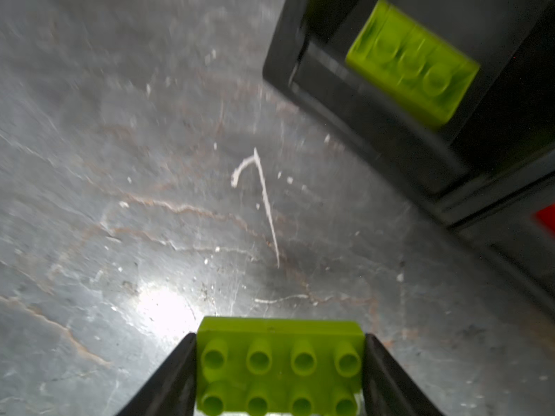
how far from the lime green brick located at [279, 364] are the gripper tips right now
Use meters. 0.011
